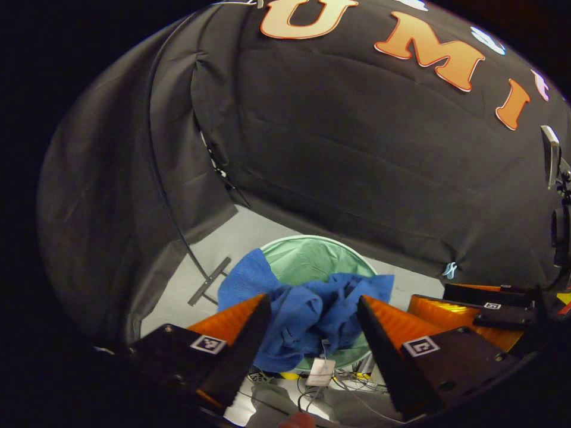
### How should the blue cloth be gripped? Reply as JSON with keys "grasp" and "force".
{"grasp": "pinch a fold of the fabric", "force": "gentle but firm"}

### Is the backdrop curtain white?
No, it's black.

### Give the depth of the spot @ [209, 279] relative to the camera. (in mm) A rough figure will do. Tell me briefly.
About 774 millimetres.

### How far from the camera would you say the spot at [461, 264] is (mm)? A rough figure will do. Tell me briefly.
Approximately 780 millimetres.

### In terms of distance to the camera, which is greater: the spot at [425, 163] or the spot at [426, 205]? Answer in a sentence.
The farther one is the spot at [426, 205].

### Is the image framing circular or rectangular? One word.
Circular

